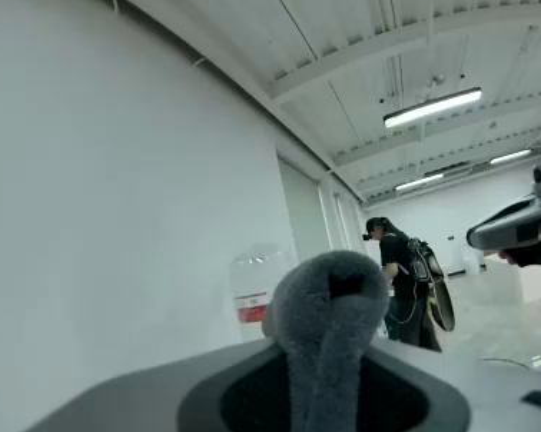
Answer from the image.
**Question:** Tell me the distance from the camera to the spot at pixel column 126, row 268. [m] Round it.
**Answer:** 0.7

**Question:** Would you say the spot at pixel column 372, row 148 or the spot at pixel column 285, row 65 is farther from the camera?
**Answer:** spot at pixel column 372, row 148

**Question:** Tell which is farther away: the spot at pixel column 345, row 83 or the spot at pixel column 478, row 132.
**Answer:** spot at pixel column 478, row 132

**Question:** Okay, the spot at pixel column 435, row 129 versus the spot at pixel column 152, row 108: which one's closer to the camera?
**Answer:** spot at pixel column 152, row 108

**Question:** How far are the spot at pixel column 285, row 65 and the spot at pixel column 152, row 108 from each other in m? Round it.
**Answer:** 1.2

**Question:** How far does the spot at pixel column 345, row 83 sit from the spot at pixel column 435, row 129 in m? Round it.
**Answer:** 1.7

